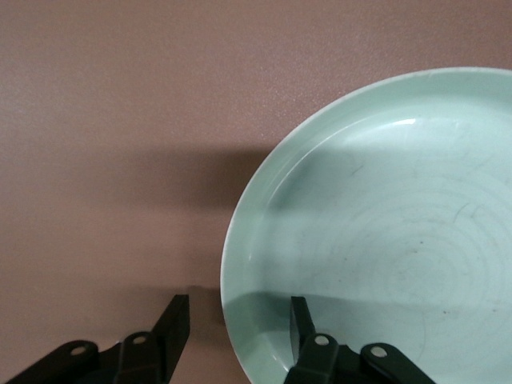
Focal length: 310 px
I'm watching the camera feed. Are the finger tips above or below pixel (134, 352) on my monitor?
Above.

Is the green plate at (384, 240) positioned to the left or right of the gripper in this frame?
Right.

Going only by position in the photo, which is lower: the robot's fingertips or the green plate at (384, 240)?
The robot's fingertips.

